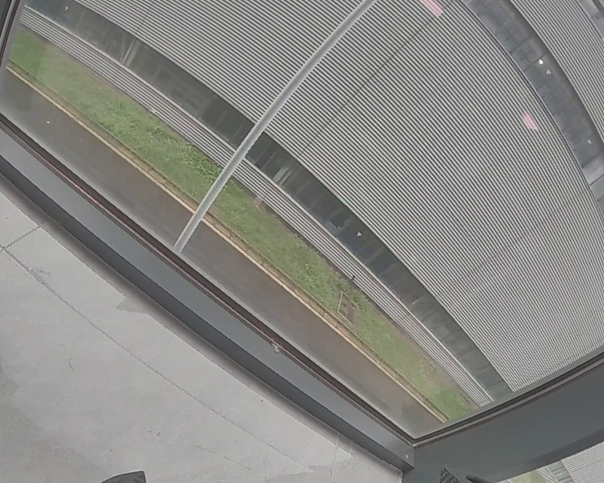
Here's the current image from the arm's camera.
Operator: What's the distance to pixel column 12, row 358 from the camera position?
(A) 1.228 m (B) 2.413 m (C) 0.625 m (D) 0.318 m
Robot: (D) 0.318 m
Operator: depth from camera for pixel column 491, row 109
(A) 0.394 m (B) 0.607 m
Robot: (A) 0.394 m
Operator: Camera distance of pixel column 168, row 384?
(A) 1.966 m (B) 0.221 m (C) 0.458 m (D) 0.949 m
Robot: (C) 0.458 m
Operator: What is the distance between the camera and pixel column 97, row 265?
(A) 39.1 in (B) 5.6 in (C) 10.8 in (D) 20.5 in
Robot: (D) 20.5 in
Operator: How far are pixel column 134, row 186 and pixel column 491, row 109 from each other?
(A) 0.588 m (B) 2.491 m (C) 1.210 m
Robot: (A) 0.588 m
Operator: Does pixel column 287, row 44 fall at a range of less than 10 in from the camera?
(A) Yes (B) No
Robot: (B) No
